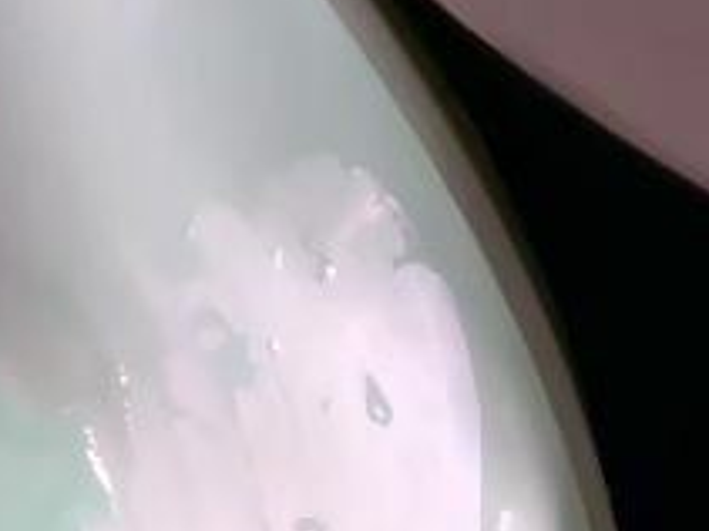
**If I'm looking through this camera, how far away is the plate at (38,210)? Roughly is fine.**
10 centimetres

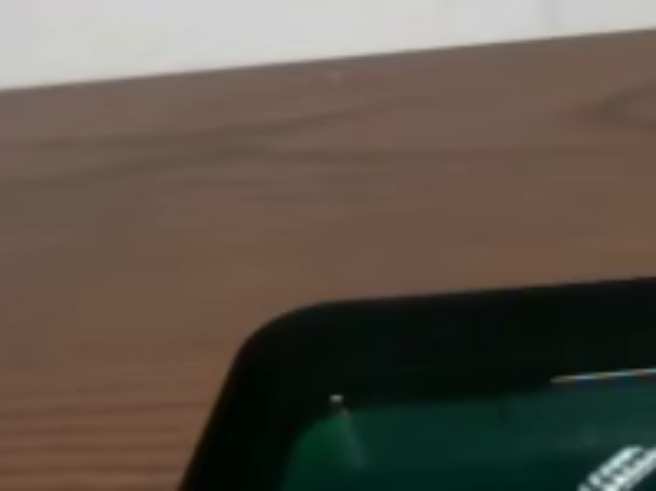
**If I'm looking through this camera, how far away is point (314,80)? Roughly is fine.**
61 centimetres

